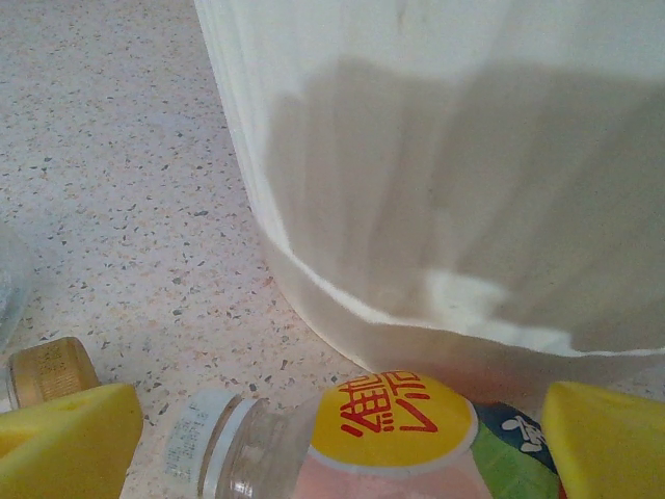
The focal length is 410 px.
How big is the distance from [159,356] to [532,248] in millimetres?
152

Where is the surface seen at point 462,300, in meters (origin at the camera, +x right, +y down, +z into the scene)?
(0.032, 0.012, 0.100)

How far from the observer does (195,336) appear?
0.178 metres

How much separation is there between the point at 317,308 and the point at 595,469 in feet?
0.312

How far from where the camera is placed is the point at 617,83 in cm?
5.0

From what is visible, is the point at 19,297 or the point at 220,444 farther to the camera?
the point at 19,297

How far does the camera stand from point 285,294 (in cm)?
18.1

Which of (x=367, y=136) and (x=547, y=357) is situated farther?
(x=547, y=357)

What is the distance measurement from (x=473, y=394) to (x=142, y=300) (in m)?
0.147

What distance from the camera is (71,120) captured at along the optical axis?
0.269m

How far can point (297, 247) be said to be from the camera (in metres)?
0.132

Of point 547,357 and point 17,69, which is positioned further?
point 17,69

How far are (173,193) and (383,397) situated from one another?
177 mm

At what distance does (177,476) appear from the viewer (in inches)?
4.20

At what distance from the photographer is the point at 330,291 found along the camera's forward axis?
133mm

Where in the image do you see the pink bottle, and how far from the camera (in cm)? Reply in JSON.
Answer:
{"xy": [344, 472], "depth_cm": 9.2}

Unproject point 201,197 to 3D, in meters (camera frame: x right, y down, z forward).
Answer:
(-0.075, -0.032, 0.230)

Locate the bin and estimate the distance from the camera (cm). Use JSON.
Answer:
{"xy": [436, 157], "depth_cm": 7.1}

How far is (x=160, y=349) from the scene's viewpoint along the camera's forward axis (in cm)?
17.3
